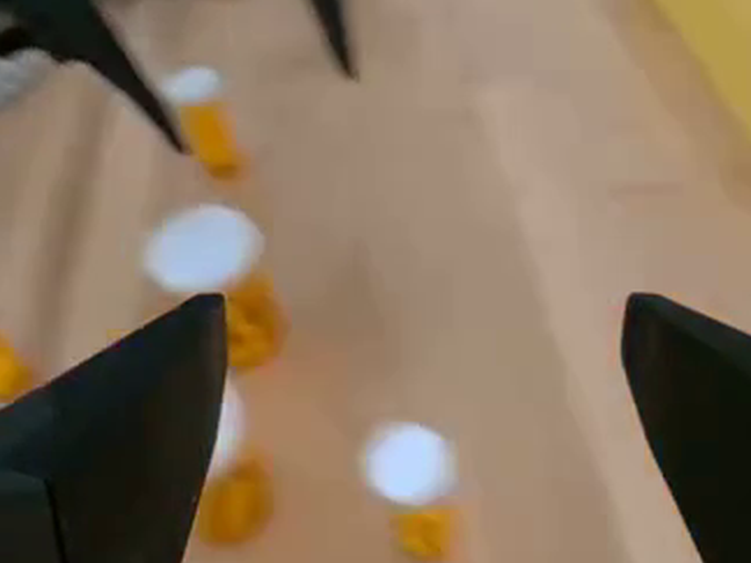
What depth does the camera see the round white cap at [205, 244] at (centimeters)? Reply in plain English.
Measured from the camera, the round white cap at [205, 244] is 31.0 centimeters away.
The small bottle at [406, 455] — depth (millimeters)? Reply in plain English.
Measured from the camera, the small bottle at [406, 455] is 238 millimeters away.
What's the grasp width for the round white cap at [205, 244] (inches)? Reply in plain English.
The breadth of the round white cap at [205, 244] is about 1.8 inches.
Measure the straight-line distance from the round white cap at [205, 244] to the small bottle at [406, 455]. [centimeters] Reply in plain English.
The actual distance between the round white cap at [205, 244] and the small bottle at [406, 455] is close to 12.2 centimeters.
